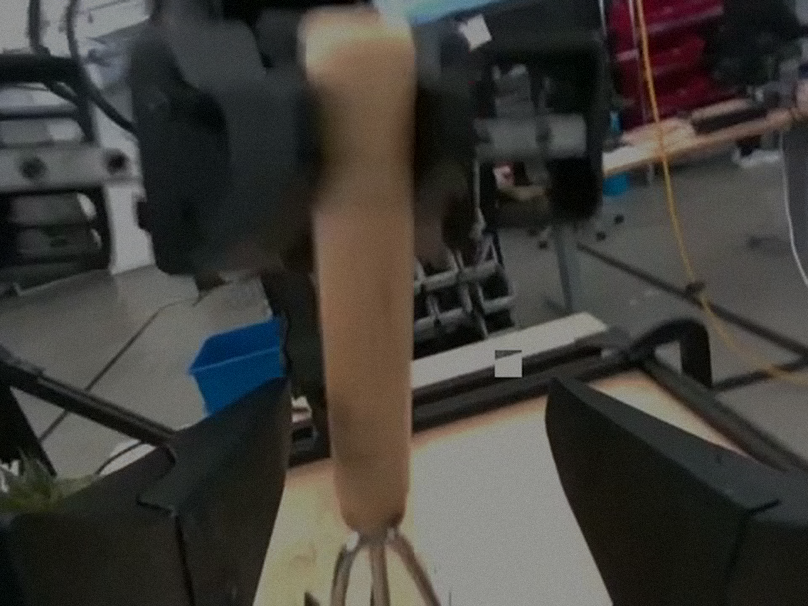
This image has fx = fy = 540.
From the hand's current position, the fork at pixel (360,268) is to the left.
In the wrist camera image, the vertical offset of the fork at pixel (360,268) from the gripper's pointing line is 3cm up.
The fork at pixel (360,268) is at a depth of 9cm.
